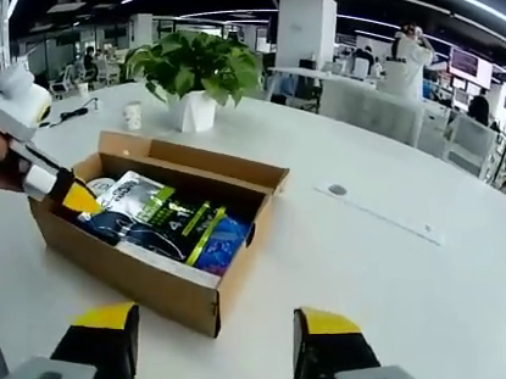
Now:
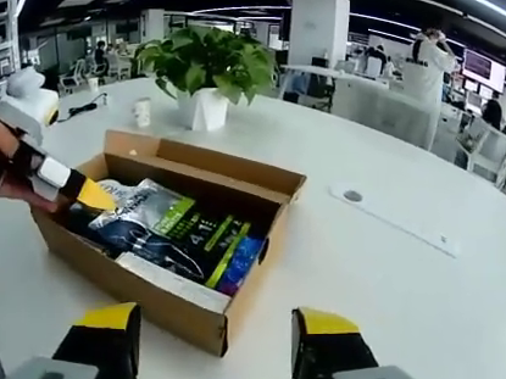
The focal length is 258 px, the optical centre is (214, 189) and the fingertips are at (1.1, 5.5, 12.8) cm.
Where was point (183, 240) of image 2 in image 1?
[163, 227]
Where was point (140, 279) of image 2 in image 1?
[140, 262]
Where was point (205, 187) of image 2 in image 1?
[194, 180]
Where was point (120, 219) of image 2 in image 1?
[106, 211]
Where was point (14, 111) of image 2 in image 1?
[3, 115]
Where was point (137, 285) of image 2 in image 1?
[136, 269]
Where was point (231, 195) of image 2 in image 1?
[217, 188]
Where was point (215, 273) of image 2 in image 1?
[192, 255]
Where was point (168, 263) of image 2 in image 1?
[151, 248]
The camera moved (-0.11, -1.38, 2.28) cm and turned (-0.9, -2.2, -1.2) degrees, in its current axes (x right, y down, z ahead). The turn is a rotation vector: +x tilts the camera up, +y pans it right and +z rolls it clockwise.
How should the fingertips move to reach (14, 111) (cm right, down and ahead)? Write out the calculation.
Same point in image 1: (3, 115)
Lens distortion: too large to triangulate
Depth ≈ 19.6 cm
Right of the camera ≈ -20.6 cm
Down from the camera ≈ -8.1 cm
Offset = (right, down, depth) - fingertips = (-20.6, -8.1, 19.6) - (1.1, 5.5, 12.8) = (-21.7, -13.6, 6.8) cm
Would closing now pinch that exact spot? no
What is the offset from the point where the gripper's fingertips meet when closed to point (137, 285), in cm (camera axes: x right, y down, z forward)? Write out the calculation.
Same point in image 1: (136, 269)
Lens distortion: too large to triangulate
Depth ≈ 20.9 cm
Right of the camera ≈ -6.8 cm
Down from the camera ≈ 8.5 cm
Offset = (right, down, depth) - fingertips = (-6.8, 8.5, 20.9) - (1.1, 5.5, 12.8) = (-7.9, 3.0, 8.1) cm
Would closing now pinch that exact spot? no
